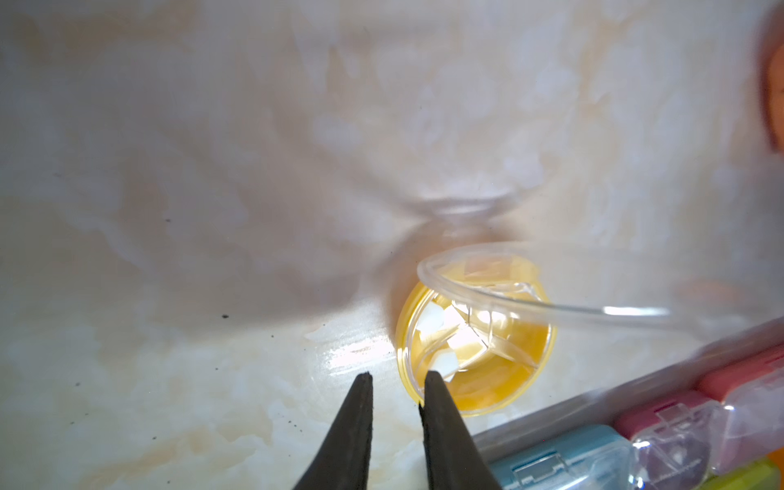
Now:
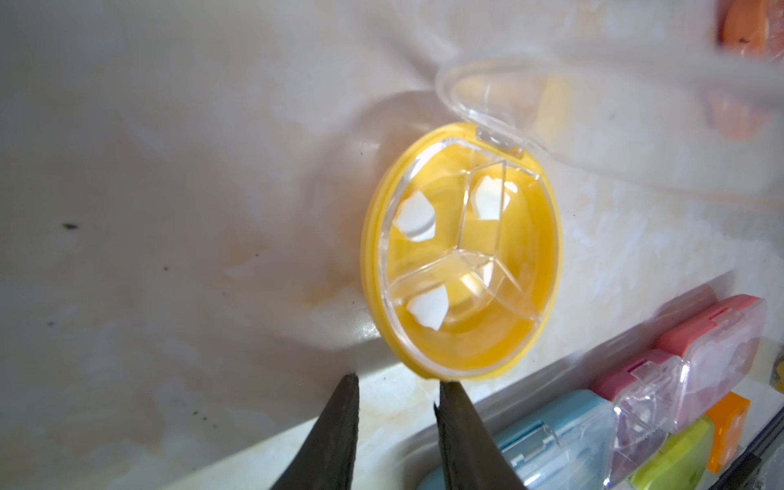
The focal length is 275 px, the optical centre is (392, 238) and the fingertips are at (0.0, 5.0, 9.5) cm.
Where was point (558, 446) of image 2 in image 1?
[568, 473]
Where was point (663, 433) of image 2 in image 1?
[698, 473]
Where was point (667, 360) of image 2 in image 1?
[701, 404]
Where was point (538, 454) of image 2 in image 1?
[547, 478]
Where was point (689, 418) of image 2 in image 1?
[737, 461]
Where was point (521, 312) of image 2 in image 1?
[521, 361]
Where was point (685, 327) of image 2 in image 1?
[734, 369]
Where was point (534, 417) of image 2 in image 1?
[548, 445]
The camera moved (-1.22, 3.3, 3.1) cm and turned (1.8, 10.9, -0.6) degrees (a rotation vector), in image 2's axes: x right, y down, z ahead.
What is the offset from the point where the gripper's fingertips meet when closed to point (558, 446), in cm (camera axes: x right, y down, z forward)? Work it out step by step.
In image 1: (568, 473)
Lens distortion: small
With the camera's turn undone = (568, 473) rotated by (-1.8, -10.9, 0.6) degrees = (503, 466)
Disparity in x = 503 - 558 = -55 px
Pixels from centre = 503 - 392 = 111 px
Depth = (focal length × move right - pixels from centre × move ahead) / disparity = (275 × (-1.22) - 111 × 3.1) / (-55) = (-335.5 - 344.1) / (-55) = -679.6 / (-55) = 12.4 cm
Right of the camera ≈ 7.5 cm
Down from the camera ≈ 8.8 cm
Offset = (right, down, depth) - fingertips = (7.5, 8.8, 12.4) - (0.0, 5.0, 9.5) = (7.5, 3.8, 2.9) cm
Would the fingertips close on that exact spot? no
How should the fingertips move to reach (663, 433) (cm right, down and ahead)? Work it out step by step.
In image 1: (698, 473)
Lens distortion: small
With the camera's turn undone = (698, 473) rotated by (-1.8, -10.9, 0.6) degrees = (604, 450)
Disparity in x = 604 - 663 = -59 px
Pixels from centre = 604 - 392 = 212 px
Depth = (focal length × move right - pixels from centre × move ahead) / disparity = (275 × (-1.22) - 212 × 3.1) / (-59) = (-335.5 - 657.2) / (-59) = -992.7 / (-59) = 16.8 cm
Right of the camera ≈ 16.6 cm
Down from the camera ≈ 11.2 cm
Offset = (right, down, depth) - fingertips = (16.6, 11.2, 16.8) - (0.0, 5.0, 9.5) = (16.6, 6.2, 7.3) cm
Would the fingertips close on that exact spot? no
